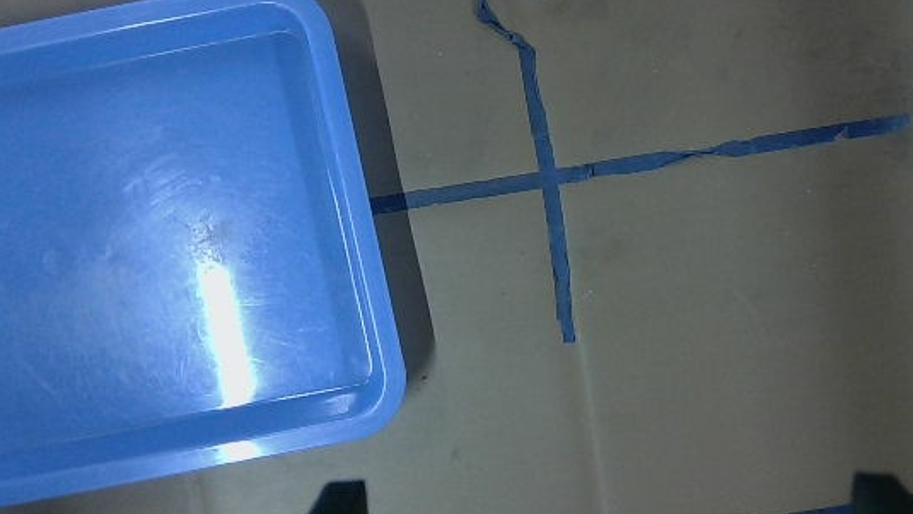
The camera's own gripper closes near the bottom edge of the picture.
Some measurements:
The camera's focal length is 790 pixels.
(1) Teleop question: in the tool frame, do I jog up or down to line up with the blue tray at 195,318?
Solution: down
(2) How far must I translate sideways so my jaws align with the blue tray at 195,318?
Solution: 22.4cm to the left
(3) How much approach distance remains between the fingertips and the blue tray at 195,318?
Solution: 31.3cm
